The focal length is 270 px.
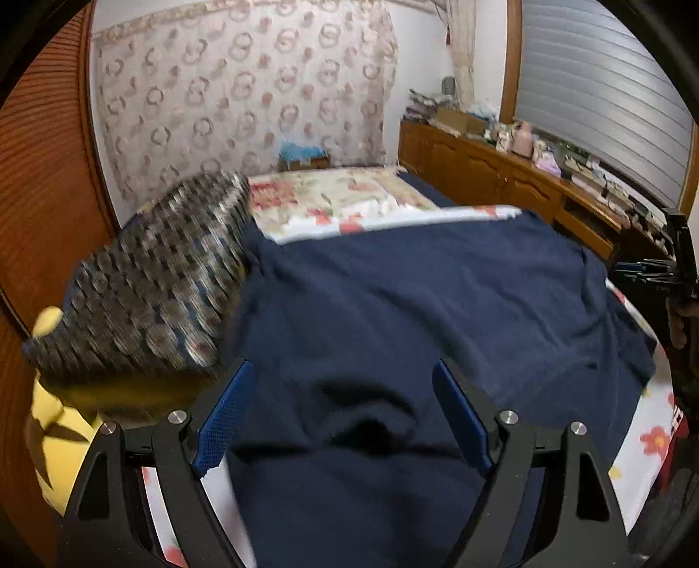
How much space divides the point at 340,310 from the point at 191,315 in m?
0.11

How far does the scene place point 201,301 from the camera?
0.14m

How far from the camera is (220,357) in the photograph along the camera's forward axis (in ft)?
0.43

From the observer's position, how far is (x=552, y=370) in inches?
6.73

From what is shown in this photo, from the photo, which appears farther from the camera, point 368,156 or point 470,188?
point 368,156

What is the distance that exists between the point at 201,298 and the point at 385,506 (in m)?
0.16

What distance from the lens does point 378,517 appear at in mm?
110

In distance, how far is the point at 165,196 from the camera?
264 millimetres

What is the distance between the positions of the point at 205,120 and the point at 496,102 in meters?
1.99

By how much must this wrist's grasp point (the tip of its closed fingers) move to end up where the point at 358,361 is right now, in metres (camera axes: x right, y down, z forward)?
(0.010, 0.010, 0.048)

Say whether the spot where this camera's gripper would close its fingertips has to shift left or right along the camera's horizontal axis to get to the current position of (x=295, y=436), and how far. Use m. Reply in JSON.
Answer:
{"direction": "left", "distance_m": 0.027}

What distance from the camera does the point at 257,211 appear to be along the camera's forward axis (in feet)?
3.05

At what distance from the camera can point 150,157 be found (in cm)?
131.3

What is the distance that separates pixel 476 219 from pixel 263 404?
0.36m

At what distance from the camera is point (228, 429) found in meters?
0.08

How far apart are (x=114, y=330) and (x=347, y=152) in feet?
6.73

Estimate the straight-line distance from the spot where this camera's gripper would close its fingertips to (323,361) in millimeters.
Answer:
47

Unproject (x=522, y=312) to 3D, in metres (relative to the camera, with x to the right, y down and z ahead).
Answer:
(0.171, 0.016, 0.216)

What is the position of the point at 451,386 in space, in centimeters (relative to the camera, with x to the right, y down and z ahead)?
(4.0, 3.4, 9.0)

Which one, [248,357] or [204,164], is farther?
[204,164]

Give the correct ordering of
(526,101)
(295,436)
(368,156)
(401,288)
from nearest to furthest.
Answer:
(295,436) < (401,288) < (526,101) < (368,156)

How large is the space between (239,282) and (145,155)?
1.92 m

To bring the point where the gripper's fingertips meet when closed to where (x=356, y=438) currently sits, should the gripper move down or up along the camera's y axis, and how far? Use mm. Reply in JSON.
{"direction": "down", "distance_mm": 51}

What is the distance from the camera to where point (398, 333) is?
0.20m

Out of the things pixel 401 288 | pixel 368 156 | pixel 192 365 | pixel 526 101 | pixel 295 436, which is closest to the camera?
pixel 192 365

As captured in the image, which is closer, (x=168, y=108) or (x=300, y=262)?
(x=300, y=262)

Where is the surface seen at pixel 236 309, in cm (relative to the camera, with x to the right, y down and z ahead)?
(-7.0, 1.0, 16.9)
